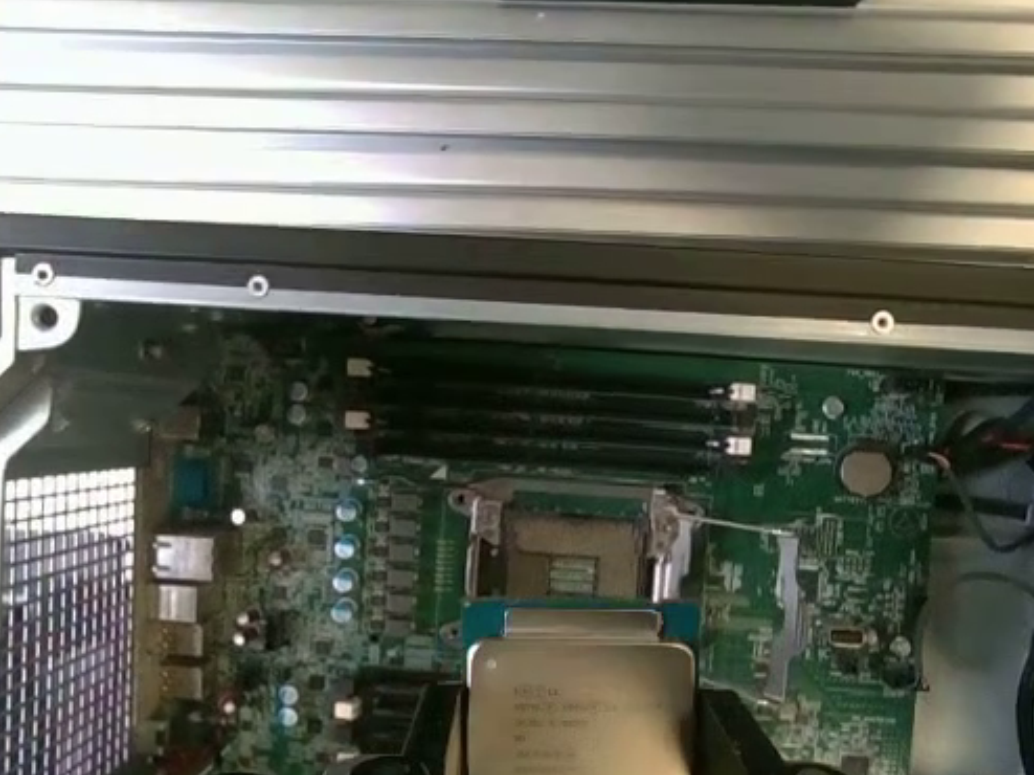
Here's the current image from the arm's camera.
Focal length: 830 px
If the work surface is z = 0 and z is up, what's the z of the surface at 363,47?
It's 0.000 m up.
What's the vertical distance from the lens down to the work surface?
The camera is at 0.184 m.
